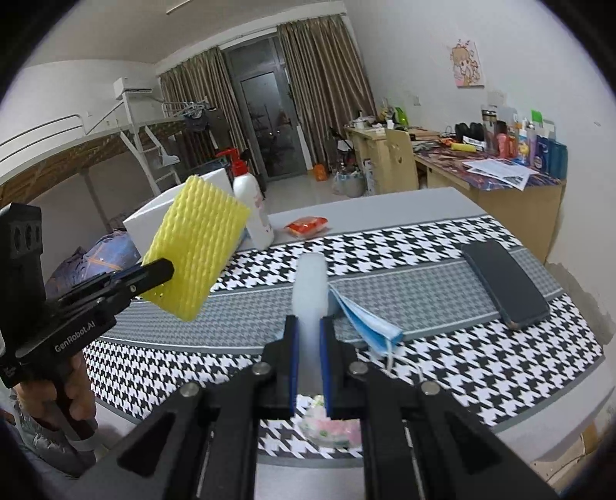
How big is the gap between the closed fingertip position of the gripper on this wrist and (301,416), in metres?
0.118

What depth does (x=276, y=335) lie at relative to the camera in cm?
27.2

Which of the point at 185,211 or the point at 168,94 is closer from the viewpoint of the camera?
the point at 185,211

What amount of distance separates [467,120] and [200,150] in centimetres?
388.3

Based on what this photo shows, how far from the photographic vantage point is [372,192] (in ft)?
8.212

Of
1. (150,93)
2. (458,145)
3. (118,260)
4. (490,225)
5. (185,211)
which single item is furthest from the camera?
(150,93)

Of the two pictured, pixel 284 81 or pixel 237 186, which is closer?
pixel 237 186

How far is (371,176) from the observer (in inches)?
96.06

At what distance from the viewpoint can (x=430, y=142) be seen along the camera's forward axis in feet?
3.323

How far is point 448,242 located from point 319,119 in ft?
11.786

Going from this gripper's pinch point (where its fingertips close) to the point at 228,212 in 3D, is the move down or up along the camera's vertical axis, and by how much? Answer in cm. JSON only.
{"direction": "up", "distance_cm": 7.8}

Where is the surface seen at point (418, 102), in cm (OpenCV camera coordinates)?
(100.4, -146.6, 161.7)

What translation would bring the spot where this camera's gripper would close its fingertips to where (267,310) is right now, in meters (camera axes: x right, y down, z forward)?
(-0.056, 0.029, 0.182)

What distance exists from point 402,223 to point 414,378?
12.04 inches

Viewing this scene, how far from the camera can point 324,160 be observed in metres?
3.542

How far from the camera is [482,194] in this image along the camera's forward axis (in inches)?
20.23

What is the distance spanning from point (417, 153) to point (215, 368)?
1.062 metres

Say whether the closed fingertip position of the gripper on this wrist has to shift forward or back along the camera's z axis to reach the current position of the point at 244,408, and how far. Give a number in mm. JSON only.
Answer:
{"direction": "back", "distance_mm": 73}

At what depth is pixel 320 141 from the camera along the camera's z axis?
3382 mm

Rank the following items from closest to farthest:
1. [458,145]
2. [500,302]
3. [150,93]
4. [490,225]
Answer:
[500,302] < [490,225] < [458,145] < [150,93]

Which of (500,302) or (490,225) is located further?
(490,225)

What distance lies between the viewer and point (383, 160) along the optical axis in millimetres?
1623

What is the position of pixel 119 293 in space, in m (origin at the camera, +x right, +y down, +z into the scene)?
(-0.127, 0.021, 0.121)

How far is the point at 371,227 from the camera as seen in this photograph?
42.9 centimetres

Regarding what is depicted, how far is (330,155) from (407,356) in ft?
11.273

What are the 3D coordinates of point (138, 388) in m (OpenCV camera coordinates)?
(-0.233, 0.174, 0.227)

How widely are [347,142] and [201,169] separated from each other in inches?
88.56
